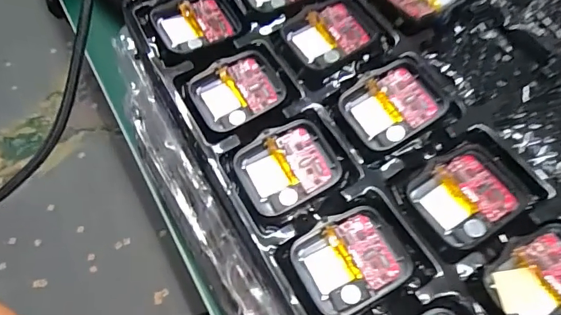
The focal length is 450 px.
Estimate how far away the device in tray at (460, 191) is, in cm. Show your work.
Edges: (434, 231), (505, 168)
Actual span: about 4.0 cm
Span in pixels = sqrt((505 - 434)^2 + (231 - 168)^2) = 95 px
Depth = focal length * actual span / span in pixels = 450 * 4.0 / 95 = 18.9 cm
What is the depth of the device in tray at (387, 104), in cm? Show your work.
Edges: (354, 132), (431, 79)
Actual span: about 4.4 cm
Span in pixels = sqrt((431 - 354)^2 + (132 - 79)^2) = 93 px
Depth = focal length * actual span / span in pixels = 450 * 4.4 / 93 = 21.3 cm
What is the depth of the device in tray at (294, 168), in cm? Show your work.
Edges: (244, 189), (327, 142)
Actual span: about 4.4 cm
Span in pixels = sqrt((327 - 244)^2 + (189 - 142)^2) = 95 px
Depth = focal length * actual span / span in pixels = 450 * 4.4 / 95 = 20.8 cm
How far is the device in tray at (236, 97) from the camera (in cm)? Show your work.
Edges: (199, 113), (275, 70)
Actual span: about 4.4 cm
Span in pixels = sqrt((275 - 199)^2 + (113 - 70)^2) = 87 px
Depth = focal length * actual span / span in pixels = 450 * 4.4 / 87 = 22.8 cm
